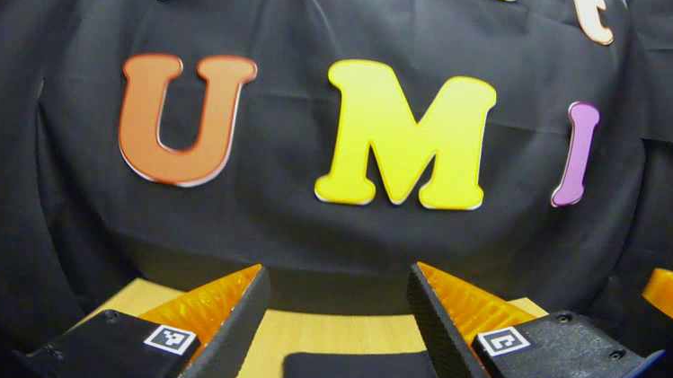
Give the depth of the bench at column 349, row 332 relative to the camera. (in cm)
The bench at column 349, row 332 sits about 63.3 centimeters away.
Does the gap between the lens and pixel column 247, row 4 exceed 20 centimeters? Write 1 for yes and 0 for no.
1
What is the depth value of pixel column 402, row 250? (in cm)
I'd estimate 59.8 centimeters.
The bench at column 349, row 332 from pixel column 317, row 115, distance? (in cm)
Looks like 57.9 centimeters.
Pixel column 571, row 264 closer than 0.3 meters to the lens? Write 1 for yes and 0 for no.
0
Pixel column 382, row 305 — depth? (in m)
Roughly 0.666 meters from the viewpoint.
